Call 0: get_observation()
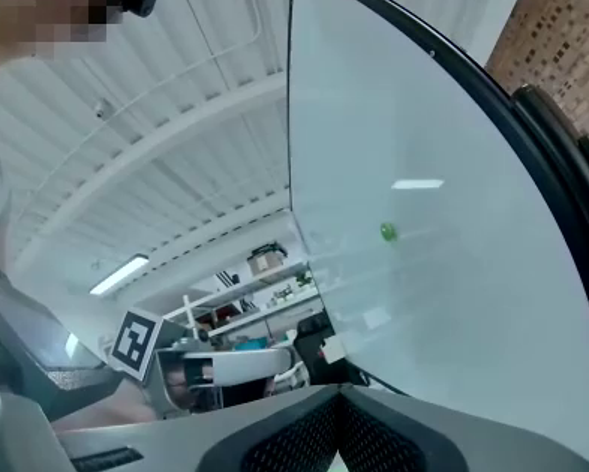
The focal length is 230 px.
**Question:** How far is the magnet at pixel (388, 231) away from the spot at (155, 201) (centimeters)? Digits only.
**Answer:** 352

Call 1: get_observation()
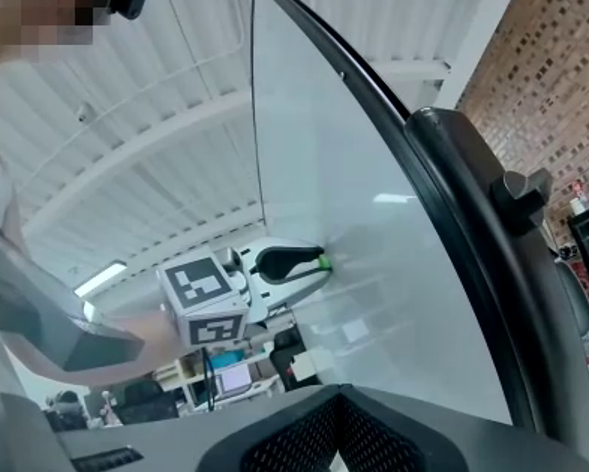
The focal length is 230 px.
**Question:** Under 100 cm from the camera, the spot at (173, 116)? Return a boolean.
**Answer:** False

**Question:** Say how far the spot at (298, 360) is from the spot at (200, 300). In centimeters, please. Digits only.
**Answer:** 119

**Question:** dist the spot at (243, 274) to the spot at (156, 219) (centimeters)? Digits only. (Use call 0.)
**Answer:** 193

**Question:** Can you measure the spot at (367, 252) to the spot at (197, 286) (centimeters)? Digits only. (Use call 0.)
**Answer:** 478

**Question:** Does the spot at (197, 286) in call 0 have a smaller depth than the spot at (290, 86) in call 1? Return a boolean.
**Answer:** False

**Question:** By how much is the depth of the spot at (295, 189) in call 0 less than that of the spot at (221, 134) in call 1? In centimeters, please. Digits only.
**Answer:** 137

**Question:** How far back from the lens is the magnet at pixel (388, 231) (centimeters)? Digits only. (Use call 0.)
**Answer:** 39

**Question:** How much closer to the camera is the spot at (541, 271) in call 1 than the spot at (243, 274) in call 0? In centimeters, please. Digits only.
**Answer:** 453

